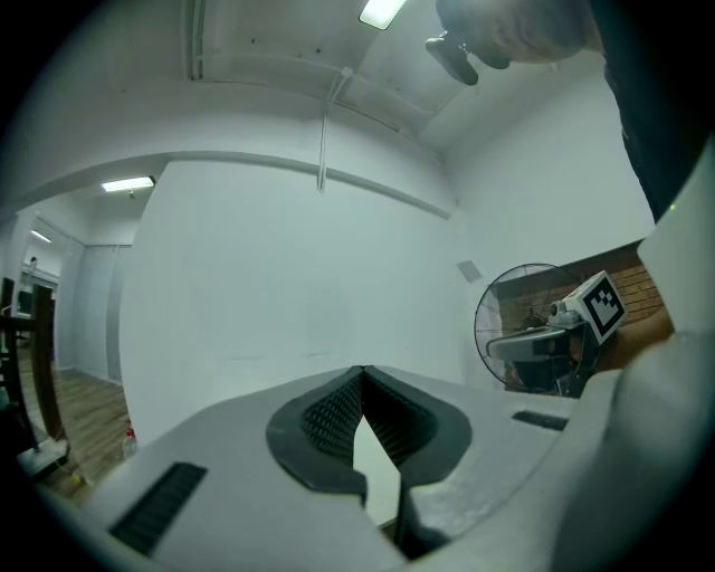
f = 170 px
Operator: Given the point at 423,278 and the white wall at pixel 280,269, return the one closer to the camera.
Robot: white wall at pixel 280,269
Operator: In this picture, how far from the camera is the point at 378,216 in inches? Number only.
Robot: 44.7
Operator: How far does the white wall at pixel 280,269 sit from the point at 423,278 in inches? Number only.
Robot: 37.7
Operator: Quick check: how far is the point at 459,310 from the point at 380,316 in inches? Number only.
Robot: 32.6
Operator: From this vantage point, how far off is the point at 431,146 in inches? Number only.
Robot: 66.5
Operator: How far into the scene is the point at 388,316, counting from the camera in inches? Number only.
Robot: 39.1
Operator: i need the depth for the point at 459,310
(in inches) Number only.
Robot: 52.3
